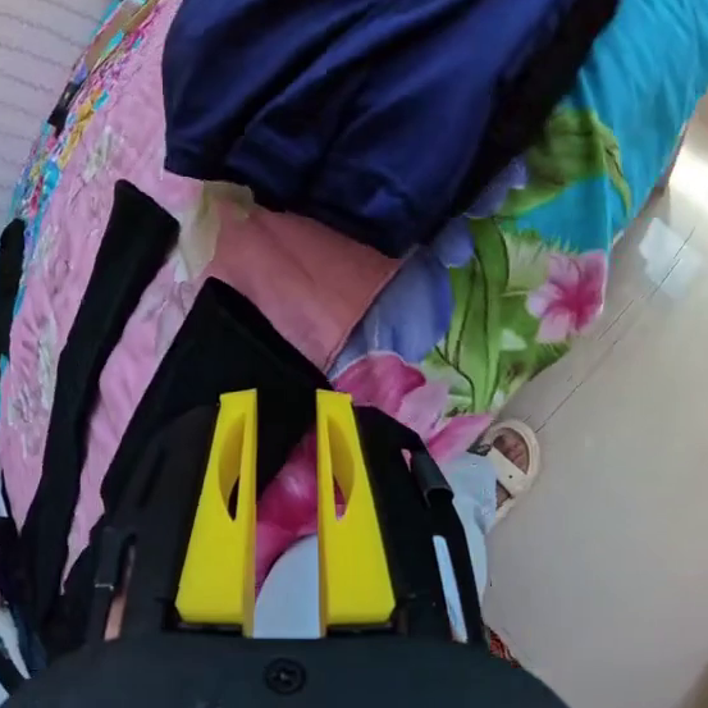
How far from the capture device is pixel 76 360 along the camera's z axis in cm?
37.0

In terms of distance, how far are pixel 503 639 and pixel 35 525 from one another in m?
1.038

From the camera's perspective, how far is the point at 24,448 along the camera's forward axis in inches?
24.05

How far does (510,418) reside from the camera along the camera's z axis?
2.345 feet

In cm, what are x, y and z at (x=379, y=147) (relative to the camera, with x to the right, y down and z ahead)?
(1.4, -9.1, 14.8)

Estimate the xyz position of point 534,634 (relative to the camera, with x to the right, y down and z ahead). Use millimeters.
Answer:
(422, 571, 585)

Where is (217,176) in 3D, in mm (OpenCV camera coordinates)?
(-78, -110, 194)

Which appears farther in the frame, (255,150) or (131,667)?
(255,150)

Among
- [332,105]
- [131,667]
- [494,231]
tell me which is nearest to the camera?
[131,667]

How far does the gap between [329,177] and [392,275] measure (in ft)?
0.212

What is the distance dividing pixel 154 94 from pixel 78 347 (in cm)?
39.9

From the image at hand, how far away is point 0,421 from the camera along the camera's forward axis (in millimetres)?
768

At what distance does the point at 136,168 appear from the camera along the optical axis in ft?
1.303

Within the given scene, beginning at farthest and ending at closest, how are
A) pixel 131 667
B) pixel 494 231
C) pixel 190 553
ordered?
pixel 494 231, pixel 190 553, pixel 131 667

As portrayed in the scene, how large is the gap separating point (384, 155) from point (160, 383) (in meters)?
0.246

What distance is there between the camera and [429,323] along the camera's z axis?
0.207 m

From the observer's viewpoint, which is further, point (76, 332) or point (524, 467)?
point (524, 467)

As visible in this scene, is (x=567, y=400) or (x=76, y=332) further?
(x=567, y=400)

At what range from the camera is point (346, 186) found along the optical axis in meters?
0.160

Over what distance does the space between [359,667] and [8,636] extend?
140.7cm

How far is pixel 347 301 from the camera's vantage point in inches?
8.43

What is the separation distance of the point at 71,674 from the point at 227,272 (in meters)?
0.265

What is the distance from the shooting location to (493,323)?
213mm
